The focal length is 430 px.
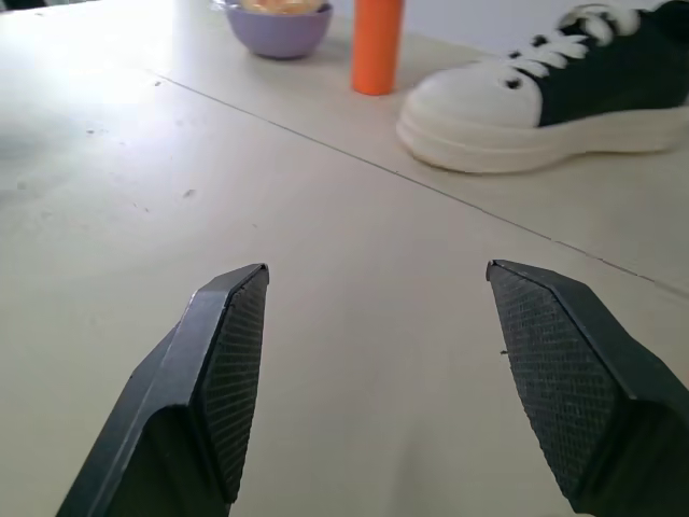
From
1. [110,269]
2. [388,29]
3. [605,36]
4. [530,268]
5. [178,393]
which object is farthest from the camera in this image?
[388,29]

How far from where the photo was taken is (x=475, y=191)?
0.960ft

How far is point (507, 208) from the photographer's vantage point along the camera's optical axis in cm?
27.9

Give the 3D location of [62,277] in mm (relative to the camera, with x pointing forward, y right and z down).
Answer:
(209, -137, 10)

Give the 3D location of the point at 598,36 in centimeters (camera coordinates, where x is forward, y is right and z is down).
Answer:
(29.5, 18.2, -15.6)

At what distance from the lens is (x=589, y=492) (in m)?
0.065

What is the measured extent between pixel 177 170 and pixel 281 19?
241 mm

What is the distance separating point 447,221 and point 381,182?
0.058 metres

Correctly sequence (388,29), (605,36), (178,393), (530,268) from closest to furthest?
1. (178,393)
2. (530,268)
3. (605,36)
4. (388,29)

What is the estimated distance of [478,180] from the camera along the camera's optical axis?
305 mm

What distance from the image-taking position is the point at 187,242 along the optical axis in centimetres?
23.7

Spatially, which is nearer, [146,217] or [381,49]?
[146,217]

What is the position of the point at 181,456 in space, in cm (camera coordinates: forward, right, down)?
(6.0, -2.3, 2.8)

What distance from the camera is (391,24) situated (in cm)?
38.7

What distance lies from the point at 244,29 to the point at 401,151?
0.241 metres

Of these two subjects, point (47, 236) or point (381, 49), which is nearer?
point (47, 236)

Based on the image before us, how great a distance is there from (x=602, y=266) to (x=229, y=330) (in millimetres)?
239

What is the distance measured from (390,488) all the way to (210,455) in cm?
8.8

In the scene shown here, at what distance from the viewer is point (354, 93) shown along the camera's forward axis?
0.431 meters

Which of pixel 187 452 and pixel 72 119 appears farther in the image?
pixel 72 119

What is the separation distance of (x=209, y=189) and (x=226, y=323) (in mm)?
228

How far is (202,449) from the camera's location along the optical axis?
0.062 meters

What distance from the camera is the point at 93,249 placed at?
0.744 ft
